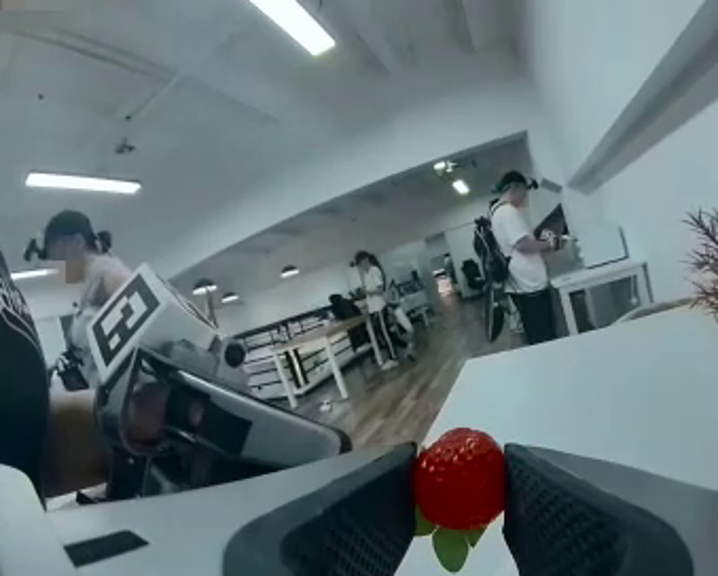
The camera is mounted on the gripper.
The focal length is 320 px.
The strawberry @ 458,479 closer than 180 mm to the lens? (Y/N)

Y.

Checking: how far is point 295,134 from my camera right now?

3654 mm.

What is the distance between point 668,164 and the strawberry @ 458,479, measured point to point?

1591 mm.

